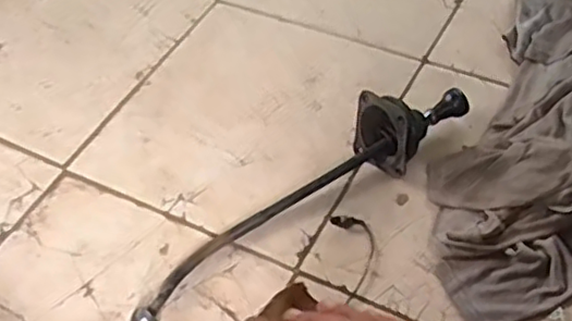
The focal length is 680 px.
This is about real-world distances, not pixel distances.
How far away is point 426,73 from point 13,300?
0.649 m

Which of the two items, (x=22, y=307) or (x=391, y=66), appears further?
(x=391, y=66)

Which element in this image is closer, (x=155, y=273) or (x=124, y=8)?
(x=155, y=273)

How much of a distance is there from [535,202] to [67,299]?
61.7 centimetres

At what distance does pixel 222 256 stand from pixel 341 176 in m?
0.195

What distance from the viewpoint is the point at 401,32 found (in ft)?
3.568

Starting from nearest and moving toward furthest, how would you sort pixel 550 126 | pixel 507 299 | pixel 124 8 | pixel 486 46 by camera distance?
pixel 507 299 → pixel 550 126 → pixel 486 46 → pixel 124 8

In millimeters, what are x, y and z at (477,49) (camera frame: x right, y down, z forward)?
(300, -175, 1036)

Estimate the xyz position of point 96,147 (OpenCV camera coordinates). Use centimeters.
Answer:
(-27.9, -2.0, 106.4)

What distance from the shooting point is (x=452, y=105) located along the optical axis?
0.937m

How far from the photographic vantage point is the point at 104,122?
1082 mm

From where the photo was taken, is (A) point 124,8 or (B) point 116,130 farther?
(A) point 124,8

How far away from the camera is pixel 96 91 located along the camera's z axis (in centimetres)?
111.8

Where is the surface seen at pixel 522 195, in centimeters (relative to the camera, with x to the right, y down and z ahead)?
(30.4, 4.5, 84.7)

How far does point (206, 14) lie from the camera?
46.51 inches

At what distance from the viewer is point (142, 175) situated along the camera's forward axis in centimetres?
102.1

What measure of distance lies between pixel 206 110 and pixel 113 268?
0.883 feet

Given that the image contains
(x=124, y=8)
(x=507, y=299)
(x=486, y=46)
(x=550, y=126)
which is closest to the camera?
(x=507, y=299)

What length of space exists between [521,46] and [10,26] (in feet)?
2.811

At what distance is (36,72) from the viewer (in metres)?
1.167

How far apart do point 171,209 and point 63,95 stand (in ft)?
0.975

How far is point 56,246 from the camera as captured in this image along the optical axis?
3.223ft

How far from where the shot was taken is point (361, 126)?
955 millimetres
